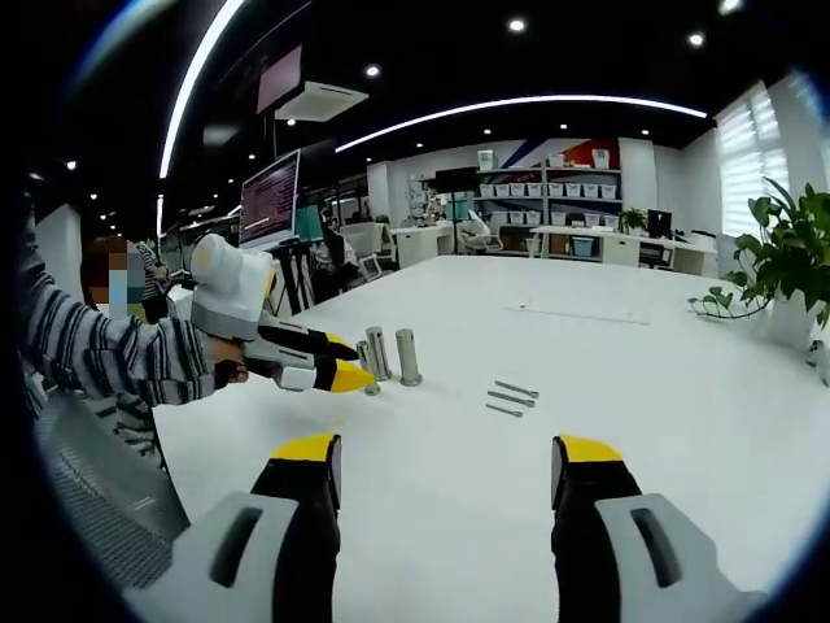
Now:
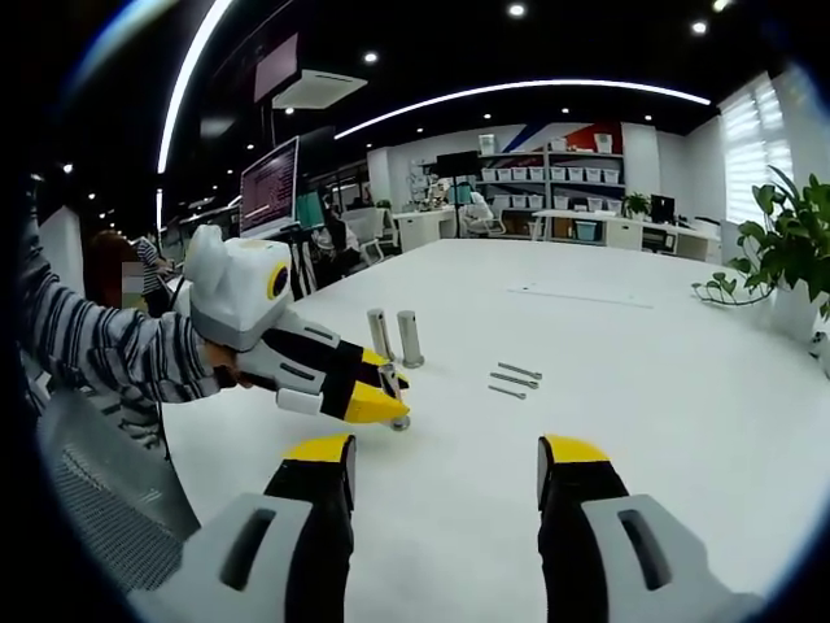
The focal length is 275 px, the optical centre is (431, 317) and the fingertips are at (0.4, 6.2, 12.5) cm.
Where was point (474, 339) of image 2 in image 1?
[471, 357]
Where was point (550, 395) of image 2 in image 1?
[547, 411]
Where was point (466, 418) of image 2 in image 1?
[463, 435]
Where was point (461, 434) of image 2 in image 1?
[457, 451]
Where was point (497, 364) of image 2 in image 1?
[494, 382]
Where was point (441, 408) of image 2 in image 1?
[438, 425]
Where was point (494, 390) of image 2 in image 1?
[491, 408]
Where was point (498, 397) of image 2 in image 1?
[495, 415]
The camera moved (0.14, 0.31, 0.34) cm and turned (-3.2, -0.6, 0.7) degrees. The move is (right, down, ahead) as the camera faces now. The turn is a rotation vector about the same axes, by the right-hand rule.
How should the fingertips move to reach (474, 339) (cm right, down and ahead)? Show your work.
Same point in image 1: (471, 357)
Lens distortion: small
Without the rotation = (471, 357) rotated by (3.2, 0.6, -0.7) degrees = (474, 341)
Shift in y = 341 - 339 = 2 px, too small to triangulate
Depth by eye ≈ 36.3 cm
Right of the camera = (x - centre x) * depth / focal length = (474 - 431) * 36.3 / 275 = 5.7 cm
Down from the camera = (y - centre y) * depth / focal length = (339 - 317) * 36.3 / 275 = 2.9 cm
Offset = (right, down, depth) - fingertips = (5.7, 2.9, 36.3) - (0.4, 6.2, 12.5) = (5.3, -3.3, 23.8) cm
Is that point where the fingertips would close? no
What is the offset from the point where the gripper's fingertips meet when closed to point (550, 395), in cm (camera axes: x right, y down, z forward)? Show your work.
Same point in image 1: (547, 411)
Lens distortion: too large to triangulate
Depth by eye ≈ 24.3 cm
Right of the camera ≈ 11.5 cm
Down from the camera ≈ 7.6 cm
Offset = (right, down, depth) - fingertips = (11.5, 7.6, 24.3) - (0.4, 6.2, 12.5) = (11.1, 1.4, 11.8) cm
Is that point where the fingertips would close? no
